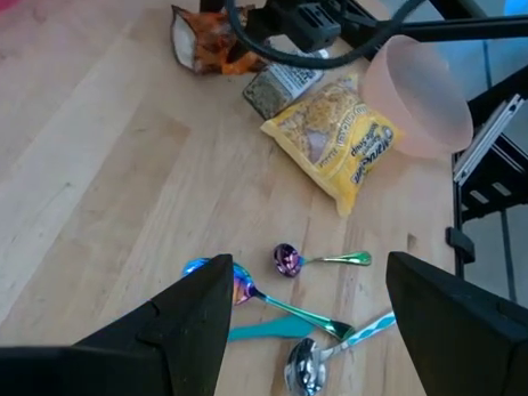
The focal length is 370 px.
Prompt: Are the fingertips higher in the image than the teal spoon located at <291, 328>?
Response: Yes

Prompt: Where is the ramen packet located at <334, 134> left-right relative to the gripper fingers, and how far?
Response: Right by 50 mm

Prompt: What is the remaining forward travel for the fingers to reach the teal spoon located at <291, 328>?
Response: Approx. 155 mm

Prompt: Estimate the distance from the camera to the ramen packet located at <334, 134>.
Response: Approx. 368 mm

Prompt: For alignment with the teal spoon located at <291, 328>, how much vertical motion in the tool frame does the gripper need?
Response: Down by 148 mm

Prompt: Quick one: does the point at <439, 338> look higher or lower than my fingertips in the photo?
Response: Lower

